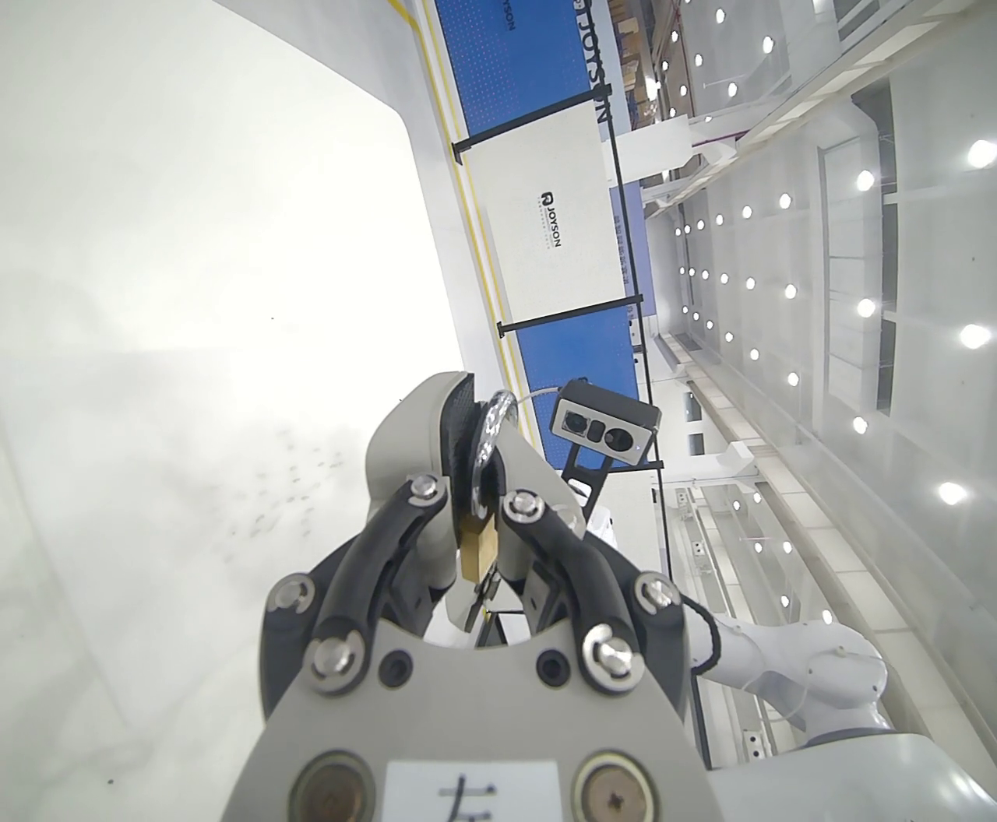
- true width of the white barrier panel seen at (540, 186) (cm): 83.6
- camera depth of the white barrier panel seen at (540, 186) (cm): 251.1
